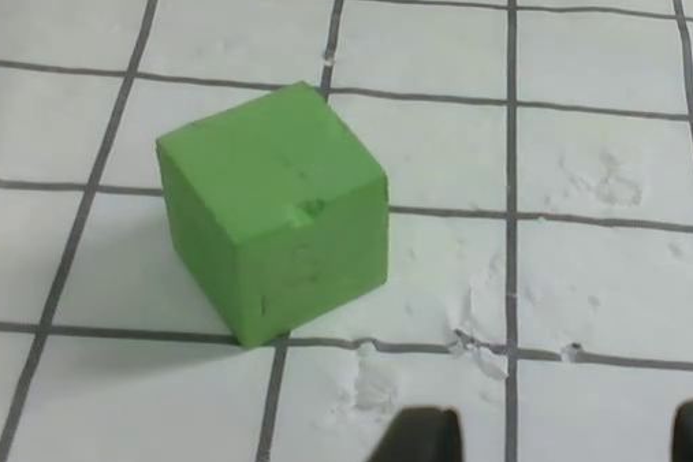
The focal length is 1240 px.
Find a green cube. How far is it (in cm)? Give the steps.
Position in the image: (274, 178)
Opposite edges: (230, 109), (327, 309)
Apparent size = sqrt((327 - 230)**2 + (309 - 109)**2) = 222 px
Physical size ~ 4.6 cm
Depth = focal length * physical size / apparent size = 1240 * 4.6 / 222 = 25.7 cm
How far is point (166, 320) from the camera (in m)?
0.258
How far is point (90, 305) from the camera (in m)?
0.259
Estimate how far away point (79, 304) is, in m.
0.259
